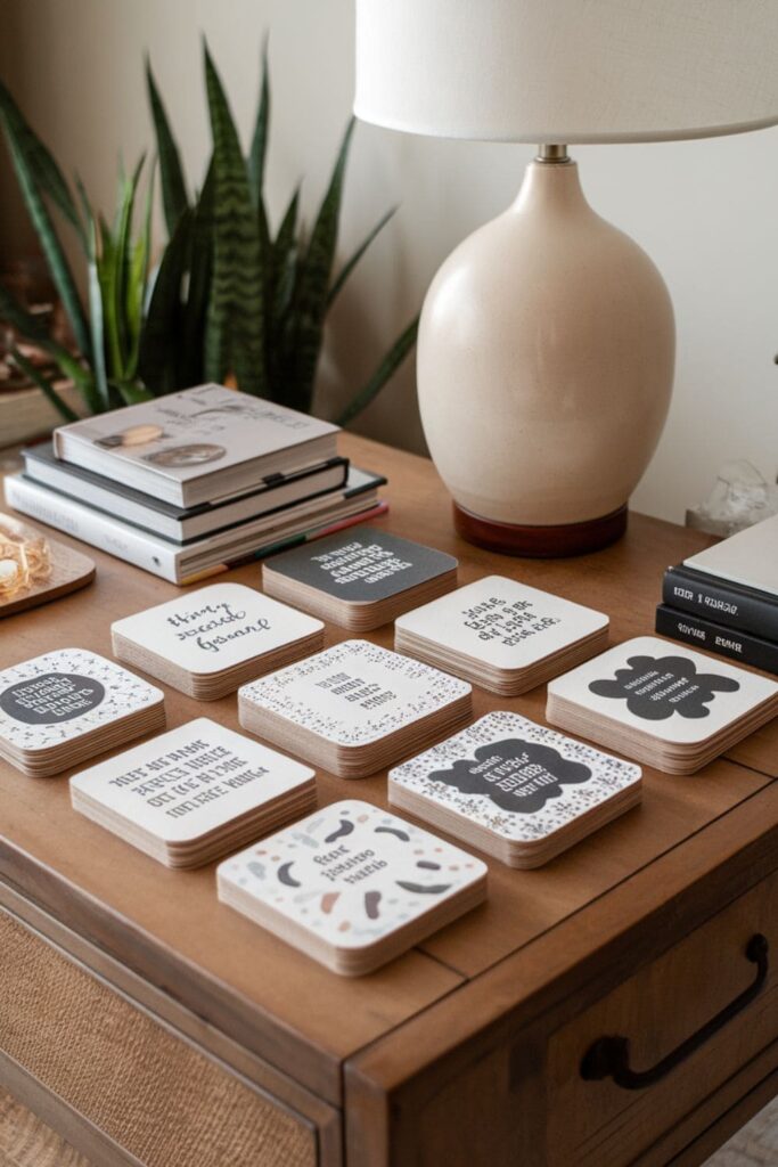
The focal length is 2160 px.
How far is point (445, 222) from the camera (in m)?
1.81
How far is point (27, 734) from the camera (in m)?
1.21
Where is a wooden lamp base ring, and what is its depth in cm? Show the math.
Position in the image: (541, 535)
Opposite edges: (457, 533), (622, 535)
Size in pixels = √((622 − 457)² + (535 − 533)²) = 165 px
Real size ≈ 11.0 cm
Distance from the camera = focal length × real size / size in pixels = 2160 × 11.0 / 165 = 144.0 cm
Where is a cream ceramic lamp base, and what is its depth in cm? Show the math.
Position in the image: (543, 373)
Opposite edges: (537, 551), (557, 148)
Size in pixels = √((557 − 537)² + (551 − 148)²) = 403 px
Real size ≈ 25.8 cm
Distance from the camera = focal length × real size / size in pixels = 2160 × 25.8 / 403 = 138.3 cm
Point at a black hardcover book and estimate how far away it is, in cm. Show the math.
Position in the image: (179, 516)
Opposite edges: (27, 476), (344, 490)
Size in pixels = √((344 − 27)² + (490 − 476)²) = 317 px
Real size ≈ 21.3 cm
Distance from the camera = focal length × real size / size in pixels = 2160 × 21.3 / 317 = 145.1 cm
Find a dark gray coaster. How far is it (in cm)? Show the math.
Position in the image: (362, 564)
Opposite edges: (268, 566), (456, 564)
Size in pixels = √((456 − 268)² + (566 − 564)²) = 188 px
Real size ≈ 12.2 cm
Distance from the camera = focal length × real size / size in pixels = 2160 × 12.2 / 188 = 140.2 cm
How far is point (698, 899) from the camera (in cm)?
113.7
